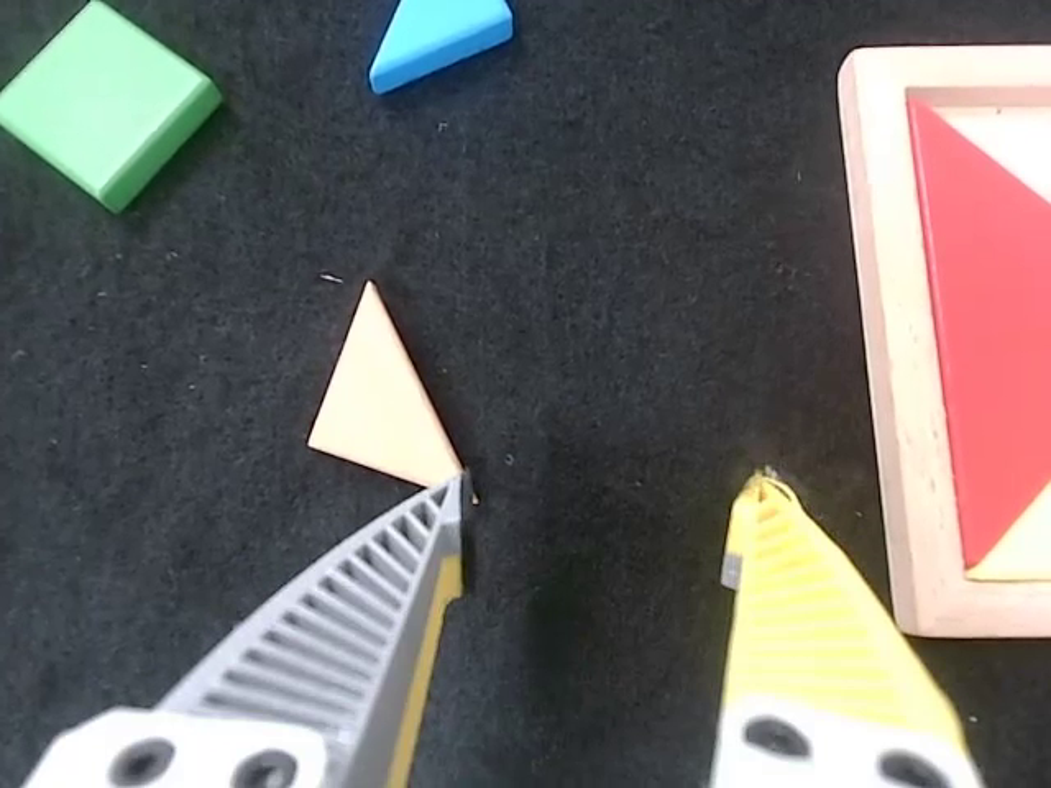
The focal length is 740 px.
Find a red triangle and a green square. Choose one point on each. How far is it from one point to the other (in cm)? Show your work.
Red triangle: at (987, 222), depth ~ 15.0 cm
Green square: at (107, 102), depth ~ 15.7 cm
Offset across the image ~ 18.2 cm
Depth offset = 15.7 - 15.0 = 0.7 cm
Distance = sqrt(offset across the image**2 + depth offset**2) = sqrt(18.2**2 + 0.7**2) = 18.2 cm
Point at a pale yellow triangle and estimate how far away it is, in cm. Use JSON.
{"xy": [378, 422], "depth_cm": 14.3}
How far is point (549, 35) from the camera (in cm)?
16.8
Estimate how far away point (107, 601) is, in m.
0.146
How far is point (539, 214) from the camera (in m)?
0.160
